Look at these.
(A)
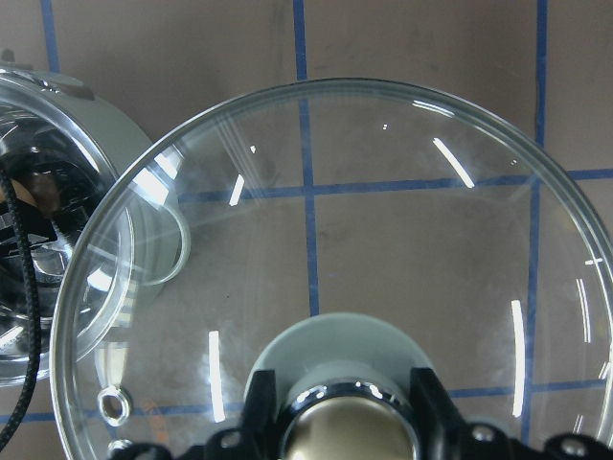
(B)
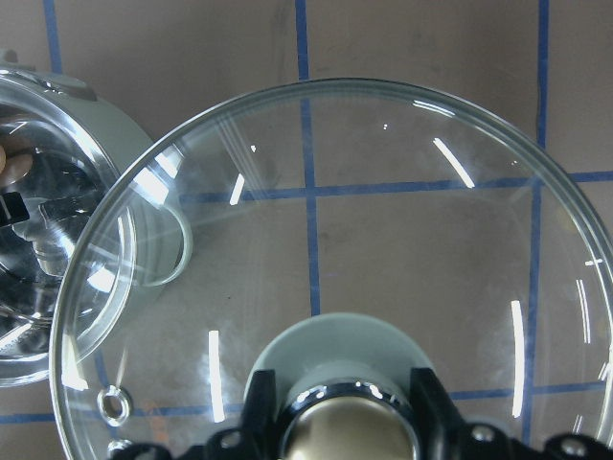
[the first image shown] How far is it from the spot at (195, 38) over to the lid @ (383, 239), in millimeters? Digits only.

275

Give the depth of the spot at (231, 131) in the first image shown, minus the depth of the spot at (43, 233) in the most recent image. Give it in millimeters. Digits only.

-172

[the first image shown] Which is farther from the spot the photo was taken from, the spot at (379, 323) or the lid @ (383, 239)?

lid @ (383, 239)

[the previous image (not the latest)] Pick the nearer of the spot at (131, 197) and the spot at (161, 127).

spot at (131, 197)

